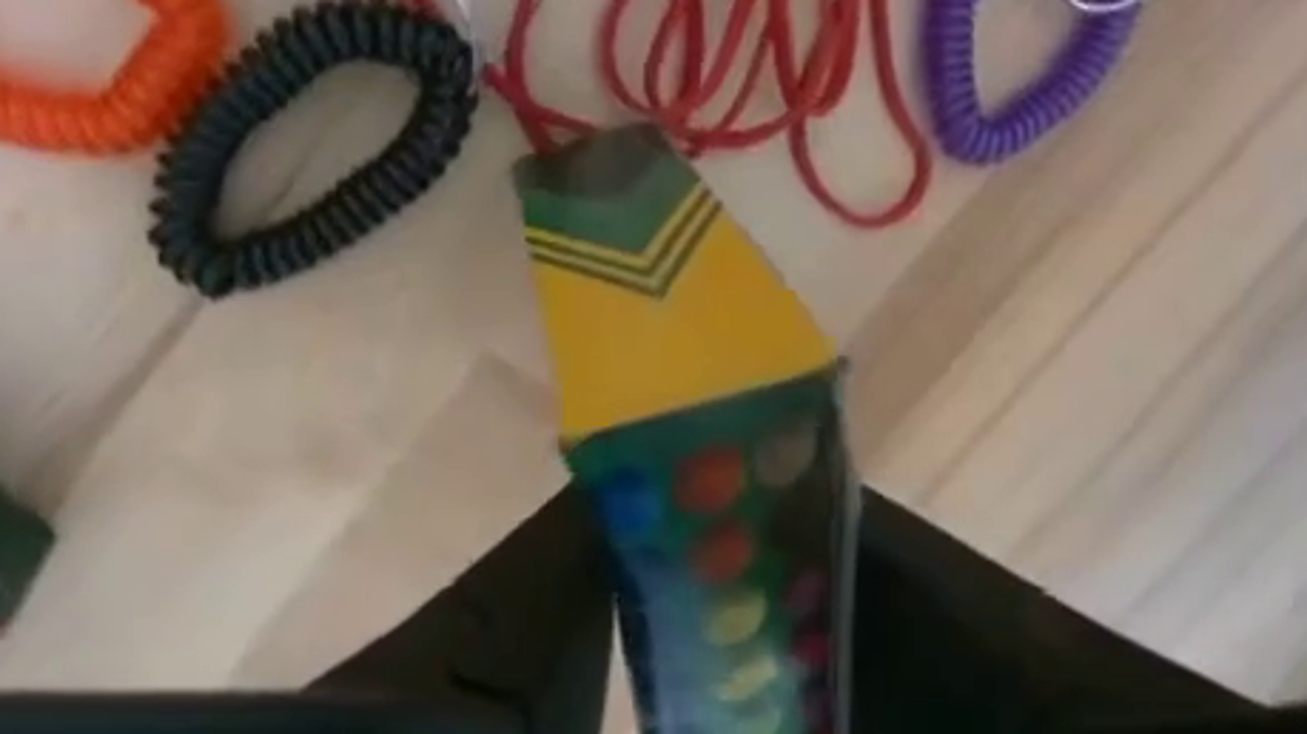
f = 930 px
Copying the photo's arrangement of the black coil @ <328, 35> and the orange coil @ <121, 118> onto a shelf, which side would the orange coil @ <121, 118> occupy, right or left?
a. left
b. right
a.
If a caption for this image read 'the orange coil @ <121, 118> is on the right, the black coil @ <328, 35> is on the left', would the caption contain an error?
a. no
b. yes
b.
